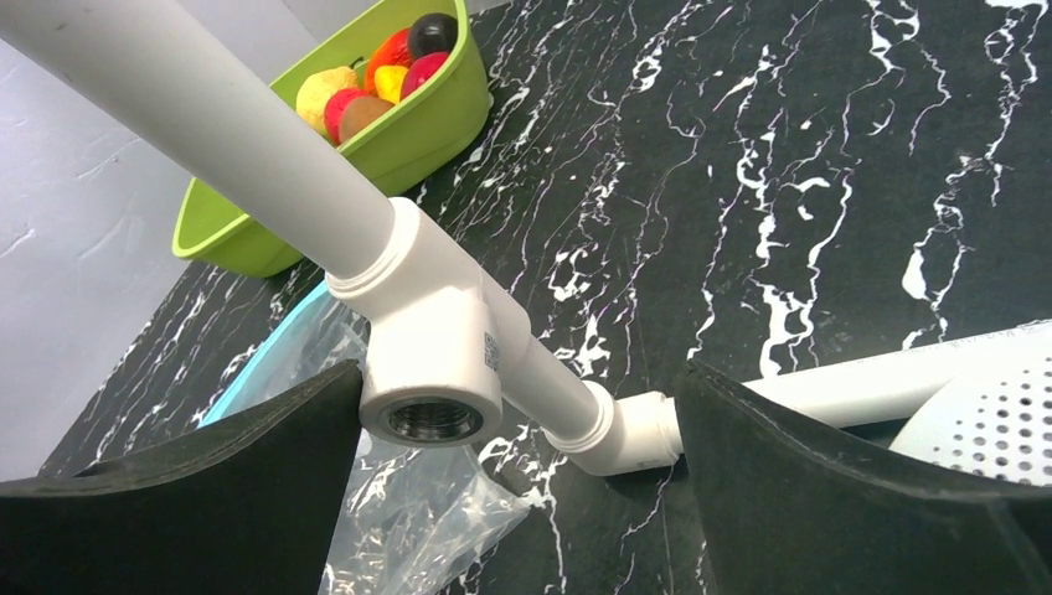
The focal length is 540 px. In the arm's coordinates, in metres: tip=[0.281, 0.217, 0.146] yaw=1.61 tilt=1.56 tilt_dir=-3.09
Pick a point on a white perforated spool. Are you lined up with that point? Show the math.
White perforated spool: at (976, 430)
Going straight down, the gripper lands at: (520, 371)
Offset right in the picture ≈ 0.106 m
Offset up in the picture ≈ -0.015 m
Picture right, in the arm's axes = (cos(yaw), sin(yaw)) = (cos(1.61), sin(1.61)) = (-0.039, 0.999)
Picture up, in the arm's axes = (-sin(yaw), cos(yaw)) = (-0.999, -0.039)
Move = offset right × picture right + offset up × picture up = 0.106 × (-0.039, 0.999) + (-0.015) × (-0.999, -0.039) = (0.011, 0.106) m
Goal = tip + move = (0.281, 0.217) + (0.011, 0.106) = (0.292, 0.323) m
Length of the move = √(0.011² + 0.106²) = 0.107 m
Lined up (within 0.02 m)? 0.107 ≥ 0.02, so no
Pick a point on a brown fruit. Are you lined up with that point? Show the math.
Brown fruit: at (360, 114)
Going straight down, the gripper lands at: (520, 371)
Offset right in the picture ≈ -0.189 m
Offset up in the picture ≈ 0.353 m
Picture right, in the arm's axes = (cos(yaw), sin(yaw)) = (cos(1.61), sin(1.61)) = (-0.039, 0.999)
Picture up, in the arm's axes = (-sin(yaw), cos(yaw)) = (-0.999, -0.039)
Move = offset right × picture right + offset up × picture up = -0.189 × (-0.039, 0.999) + 0.353 × (-0.999, -0.039) = (-0.345, -0.203) m
Goal = tip + move = (0.281, 0.217) + (-0.345, -0.203) = (-0.064, 0.014) m
Length of the move = √((-0.345)² + (-0.203)²) = 0.400 m
Lined up (within 0.02 m)? 0.400 ≥ 0.02, so no
